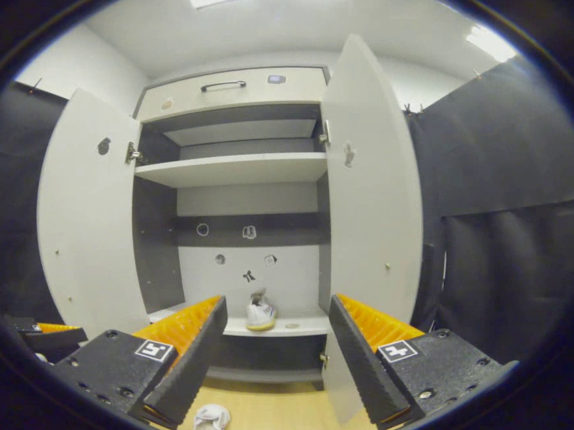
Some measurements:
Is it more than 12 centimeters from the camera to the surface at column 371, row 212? Yes.
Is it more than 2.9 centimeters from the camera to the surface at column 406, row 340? Yes.
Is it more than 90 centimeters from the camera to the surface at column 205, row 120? No.
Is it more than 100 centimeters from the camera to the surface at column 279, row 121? No.
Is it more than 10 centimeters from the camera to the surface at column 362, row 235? Yes.
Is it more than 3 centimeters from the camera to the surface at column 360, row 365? Yes.
